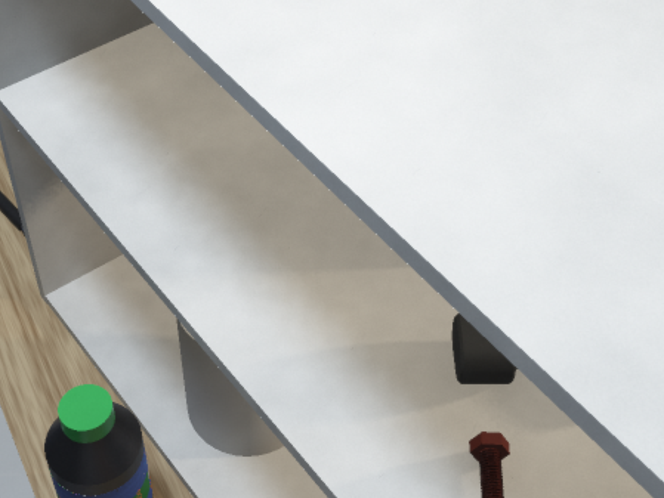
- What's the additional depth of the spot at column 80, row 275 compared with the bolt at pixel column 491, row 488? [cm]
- 33.2 cm
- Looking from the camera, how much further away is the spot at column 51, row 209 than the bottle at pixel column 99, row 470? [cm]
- 12.4 cm
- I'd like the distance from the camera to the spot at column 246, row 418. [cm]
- 70.9 cm
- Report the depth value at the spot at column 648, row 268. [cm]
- 34.3 cm
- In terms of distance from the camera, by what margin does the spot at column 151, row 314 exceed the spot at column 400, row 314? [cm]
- 24.0 cm
